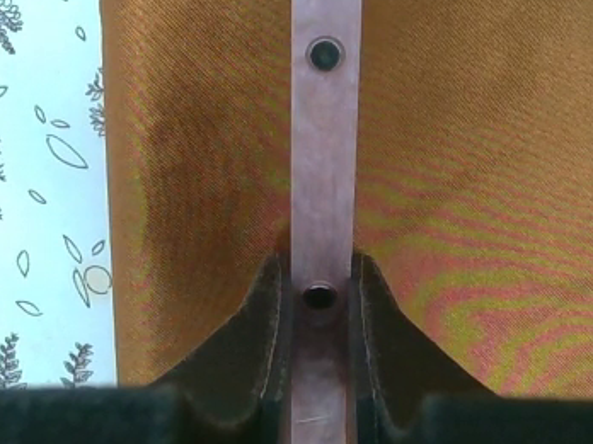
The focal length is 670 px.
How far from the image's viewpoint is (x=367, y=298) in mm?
114

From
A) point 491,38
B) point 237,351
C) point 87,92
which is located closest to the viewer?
point 237,351

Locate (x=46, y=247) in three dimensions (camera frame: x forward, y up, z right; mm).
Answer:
(166, -6, -60)

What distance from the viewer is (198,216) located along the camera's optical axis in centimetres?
14.9

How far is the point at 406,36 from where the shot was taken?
0.433 ft

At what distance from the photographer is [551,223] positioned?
14.0cm

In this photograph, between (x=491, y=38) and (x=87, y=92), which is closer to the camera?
(x=491, y=38)

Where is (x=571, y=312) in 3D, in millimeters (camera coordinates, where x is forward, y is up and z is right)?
(146, -20, 61)

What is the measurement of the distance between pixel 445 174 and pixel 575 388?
0.195 feet

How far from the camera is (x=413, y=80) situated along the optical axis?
0.135 meters

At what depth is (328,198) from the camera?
12.0cm

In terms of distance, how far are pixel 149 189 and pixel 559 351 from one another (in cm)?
9.9

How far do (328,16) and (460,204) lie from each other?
0.055m

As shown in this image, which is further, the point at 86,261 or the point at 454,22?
the point at 86,261

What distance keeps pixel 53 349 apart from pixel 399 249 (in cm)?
9.3

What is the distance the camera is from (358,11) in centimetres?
10.6

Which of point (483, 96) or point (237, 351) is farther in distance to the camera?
point (483, 96)

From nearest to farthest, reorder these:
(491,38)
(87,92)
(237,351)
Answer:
(237,351), (491,38), (87,92)

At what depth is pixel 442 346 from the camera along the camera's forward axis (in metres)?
0.154

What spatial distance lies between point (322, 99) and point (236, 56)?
32 mm

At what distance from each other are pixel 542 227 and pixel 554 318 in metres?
0.022

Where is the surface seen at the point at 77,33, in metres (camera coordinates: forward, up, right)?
(0.146, 0.041, -0.048)

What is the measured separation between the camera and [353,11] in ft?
0.349
